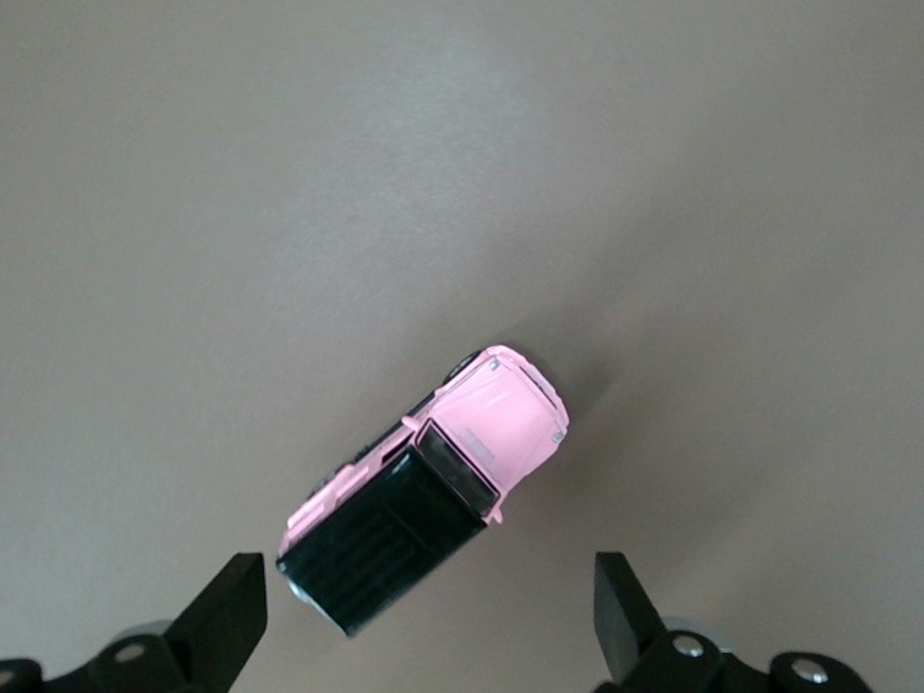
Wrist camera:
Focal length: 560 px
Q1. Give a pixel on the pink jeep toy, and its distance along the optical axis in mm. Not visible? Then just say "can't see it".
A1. (495, 422), 223 mm

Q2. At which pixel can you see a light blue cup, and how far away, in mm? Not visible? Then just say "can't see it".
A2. can't see it

